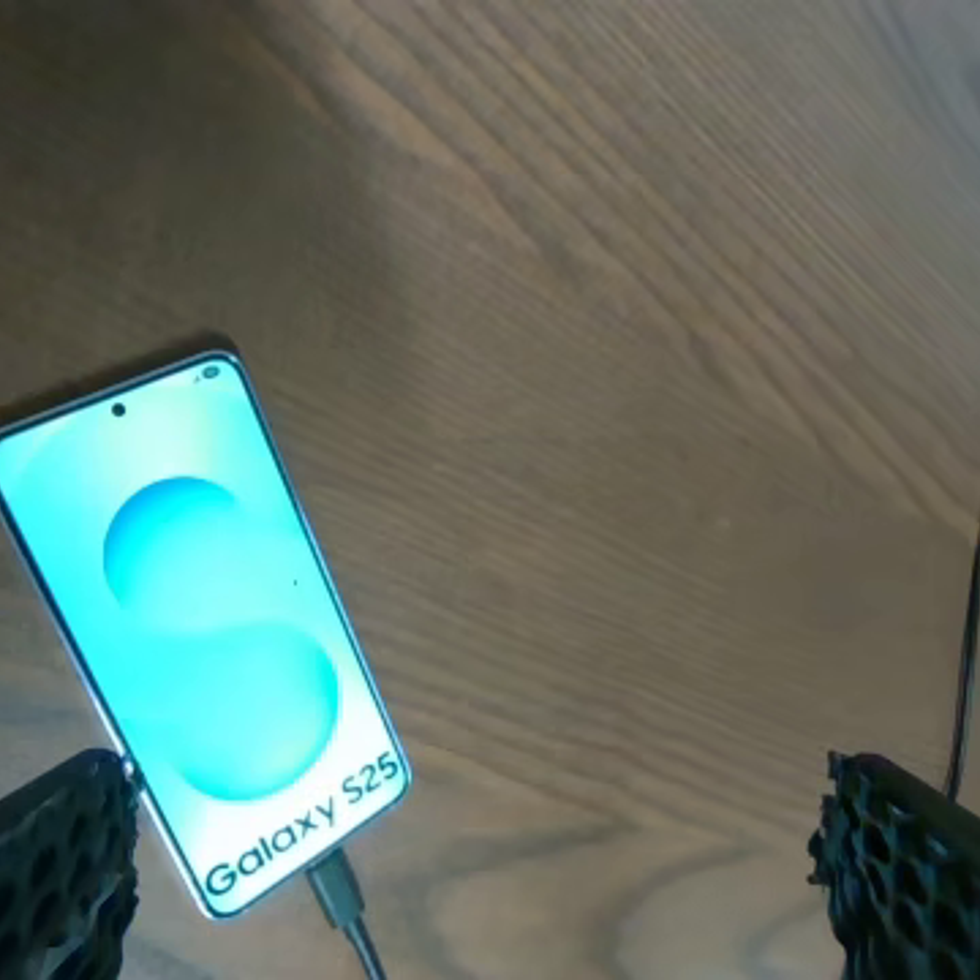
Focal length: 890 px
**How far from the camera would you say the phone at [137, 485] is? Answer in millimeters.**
Around 225 millimeters

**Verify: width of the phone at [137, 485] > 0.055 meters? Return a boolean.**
True

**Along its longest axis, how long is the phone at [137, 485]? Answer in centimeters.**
Around 14.5 centimeters

